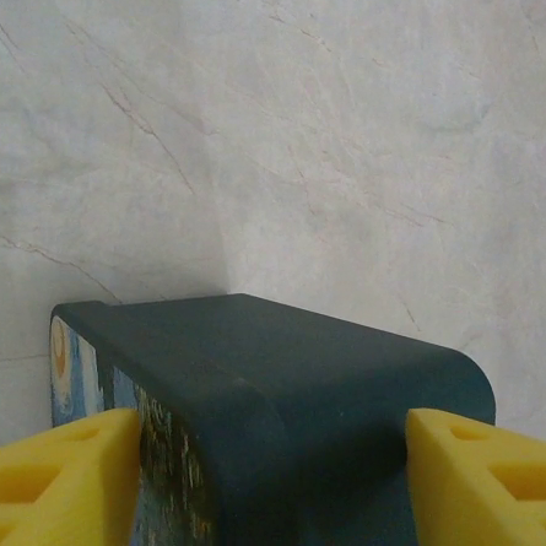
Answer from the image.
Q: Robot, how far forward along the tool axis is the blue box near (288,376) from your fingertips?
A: Around 0.4 inches to go.
